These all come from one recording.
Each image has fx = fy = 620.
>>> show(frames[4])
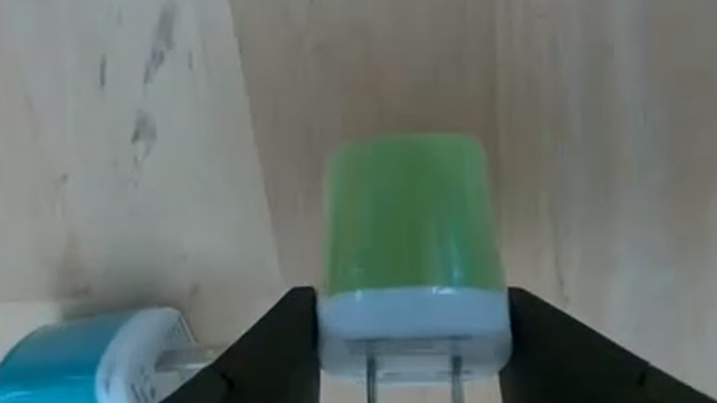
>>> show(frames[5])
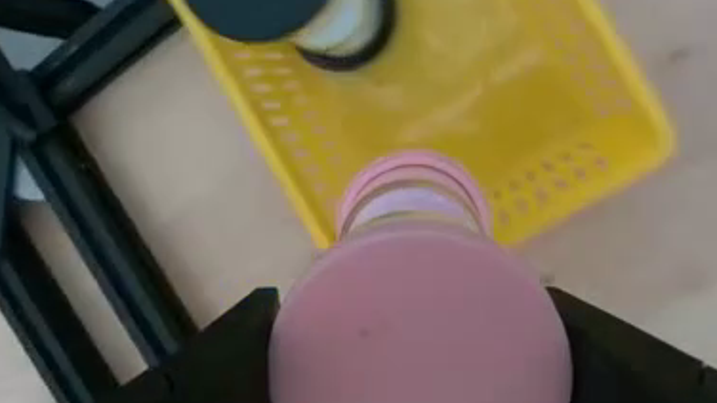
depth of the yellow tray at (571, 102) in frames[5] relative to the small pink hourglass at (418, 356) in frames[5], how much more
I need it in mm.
148 mm.

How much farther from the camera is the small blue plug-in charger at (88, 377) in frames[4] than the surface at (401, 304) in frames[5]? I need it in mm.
29 mm.

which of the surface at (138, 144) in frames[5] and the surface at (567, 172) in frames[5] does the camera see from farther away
The surface at (138, 144) in frames[5].

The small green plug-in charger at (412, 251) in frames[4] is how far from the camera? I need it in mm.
88 mm.

